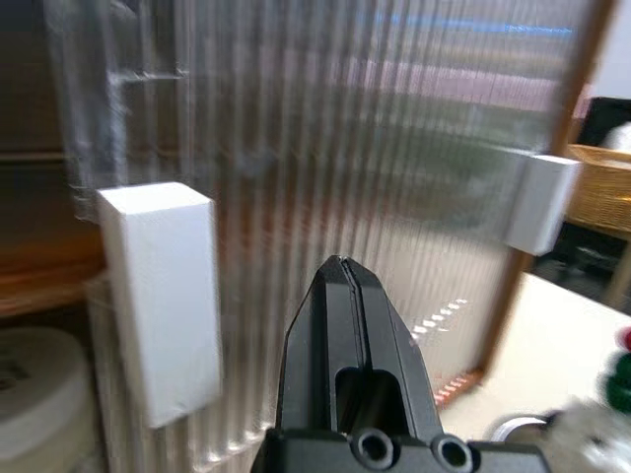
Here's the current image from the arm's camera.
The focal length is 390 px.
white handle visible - Yes.
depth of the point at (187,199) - 0.085 meters.
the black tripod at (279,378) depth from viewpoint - Not visible.
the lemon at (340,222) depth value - No lemon in this image.
